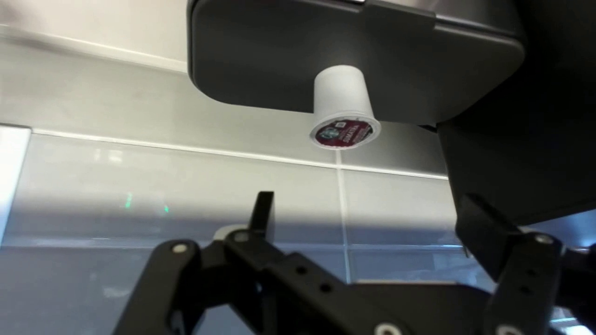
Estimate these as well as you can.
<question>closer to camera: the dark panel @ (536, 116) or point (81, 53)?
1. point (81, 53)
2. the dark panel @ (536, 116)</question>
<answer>2</answer>
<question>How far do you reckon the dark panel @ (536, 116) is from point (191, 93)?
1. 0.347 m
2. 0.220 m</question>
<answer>1</answer>
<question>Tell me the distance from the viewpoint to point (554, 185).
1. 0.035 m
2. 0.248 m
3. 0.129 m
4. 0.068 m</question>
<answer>2</answer>
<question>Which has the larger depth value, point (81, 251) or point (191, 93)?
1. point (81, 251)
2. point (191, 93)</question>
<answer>2</answer>
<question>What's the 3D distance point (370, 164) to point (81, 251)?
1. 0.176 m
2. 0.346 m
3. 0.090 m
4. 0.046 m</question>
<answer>2</answer>
